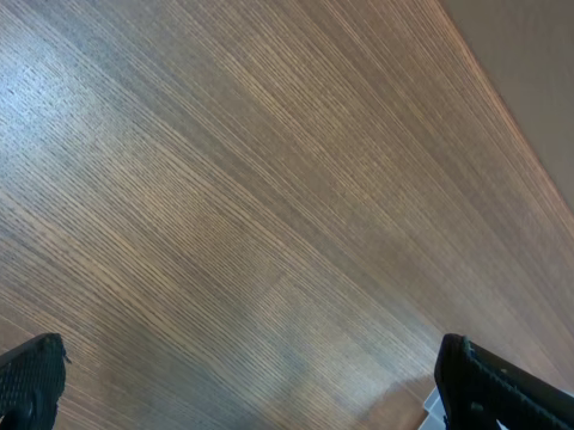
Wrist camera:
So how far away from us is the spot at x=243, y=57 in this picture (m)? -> 0.292 metres.
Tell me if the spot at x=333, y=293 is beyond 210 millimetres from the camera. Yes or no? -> Yes.
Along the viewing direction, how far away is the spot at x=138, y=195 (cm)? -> 26.6 centimetres.
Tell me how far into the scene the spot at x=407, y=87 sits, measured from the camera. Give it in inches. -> 14.0 inches.
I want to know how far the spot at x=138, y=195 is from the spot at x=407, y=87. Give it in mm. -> 250 millimetres.
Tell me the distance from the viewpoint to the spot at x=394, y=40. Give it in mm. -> 347 millimetres.
